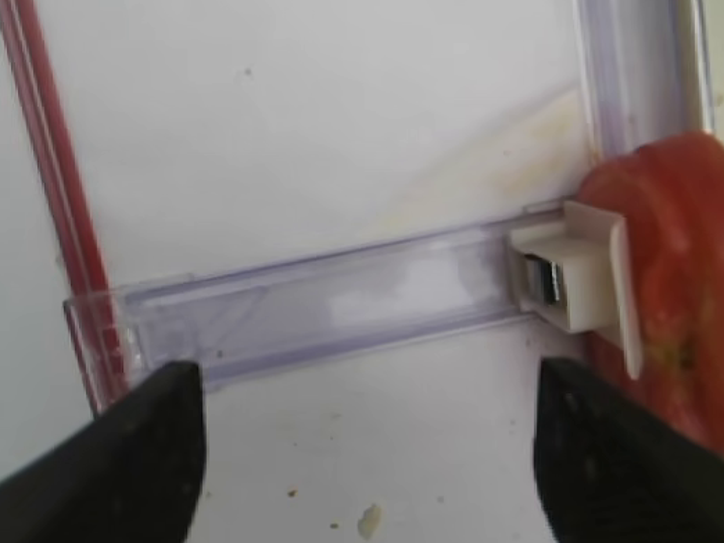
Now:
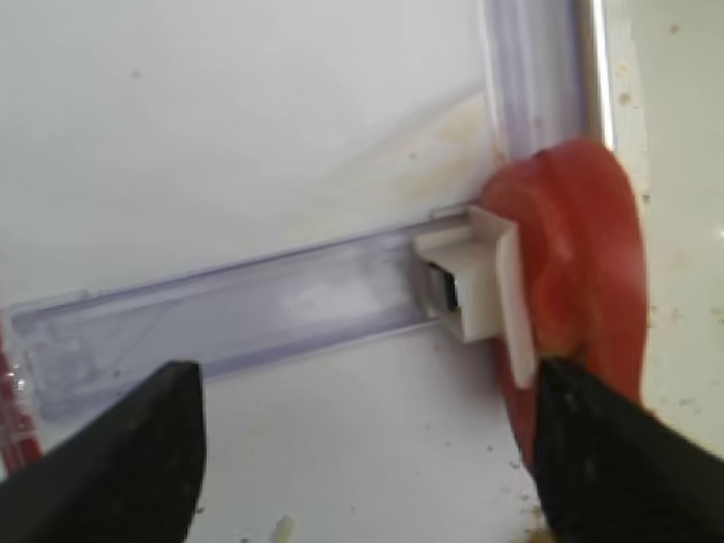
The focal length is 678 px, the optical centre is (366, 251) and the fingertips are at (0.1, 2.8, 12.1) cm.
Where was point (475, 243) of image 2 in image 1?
[570, 237]
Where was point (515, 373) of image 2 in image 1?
[627, 364]
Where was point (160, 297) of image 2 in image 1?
[258, 282]
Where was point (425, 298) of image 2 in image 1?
[518, 291]
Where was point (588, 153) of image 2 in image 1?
[698, 145]
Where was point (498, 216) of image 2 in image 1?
[600, 209]
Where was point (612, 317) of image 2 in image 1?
out of view
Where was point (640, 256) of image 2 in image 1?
out of view
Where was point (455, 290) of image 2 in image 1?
[554, 282]
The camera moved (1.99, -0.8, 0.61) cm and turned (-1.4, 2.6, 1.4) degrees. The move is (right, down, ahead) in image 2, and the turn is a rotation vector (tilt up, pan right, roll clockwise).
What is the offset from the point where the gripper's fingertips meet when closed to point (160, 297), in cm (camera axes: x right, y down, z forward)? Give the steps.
Same point in image 1: (258, 282)
Lens distortion: small
Corrected for the turn = (258, 282) rotated by (1.4, -2.6, -1.4) degrees = (227, 269)
Disparity in x = 227 - 160 = 67 px
Pixels from centre = 227 - 366 = -139 px
Depth = (focal length * move right - pixels from centre * move ahead) / disparity = (678 * 1.99 - (-139) * 0.61) / 67 = (1349.22 - (-84.79)) / 67 = 1434.01 / 67 = 21.4 cm
Right of the camera = (x - centre x) * depth / focal length = (160 - 366) * 21.4 / 678 = -6.5 cm
Down from the camera = (y - centre y) * depth / focal length = (297 - 251) * 21.4 / 678 = 1.5 cm
Offset = (right, down, depth) - fingertips = (-6.5, 1.5, 21.4) - (0.1, 2.8, 12.1) = (-6.6, -1.3, 9.3) cm
Is that point where the fingertips would close? no
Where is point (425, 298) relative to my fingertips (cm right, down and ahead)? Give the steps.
Same point in image 1: (518, 291)
Lens distortion: small
Corrected for the turn = (518, 291) rotated by (1.4, -2.6, -1.4) degrees = (487, 271)
Disparity in x = 487 - 425 = 62 px
Pixels from centre = 487 - 366 = 121 px
Depth = (focal length * move right - pixels from centre * move ahead) / disparity = (678 * 1.99 - 121 * 0.61) / 62 = (1349.22 - 73.81) / 62 = 1275.41 / 62 = 20.6 cm
Right of the camera = (x - centre x) * depth / focal length = (425 - 366) * 20.6 / 678 = 1.8 cm
Down from the camera = (y - centre y) * depth / focal length = (298 - 251) * 20.6 / 678 = 1.4 cm
Offset = (right, down, depth) - fingertips = (1.8, 1.4, 20.6) - (0.1, 2.8, 12.1) = (1.7, -1.4, 8.5) cm
Is that point where the fingertips would close? no
